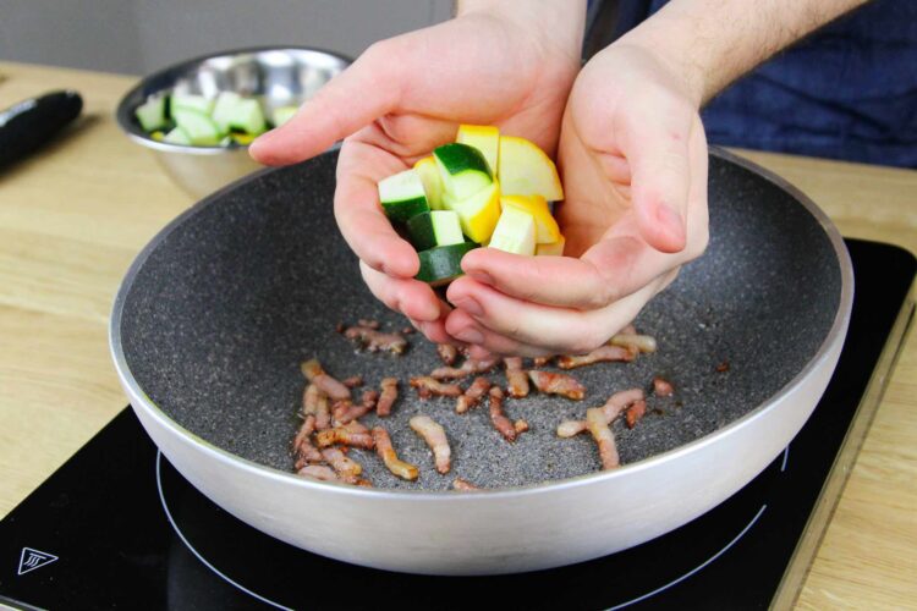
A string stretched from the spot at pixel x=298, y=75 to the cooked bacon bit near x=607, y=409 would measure 13in.
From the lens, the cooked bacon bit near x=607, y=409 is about 22in away.
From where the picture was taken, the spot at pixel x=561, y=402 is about 23in away.
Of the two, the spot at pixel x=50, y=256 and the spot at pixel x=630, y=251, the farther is the spot at pixel x=50, y=256.
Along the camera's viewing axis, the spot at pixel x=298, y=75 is 32in out.
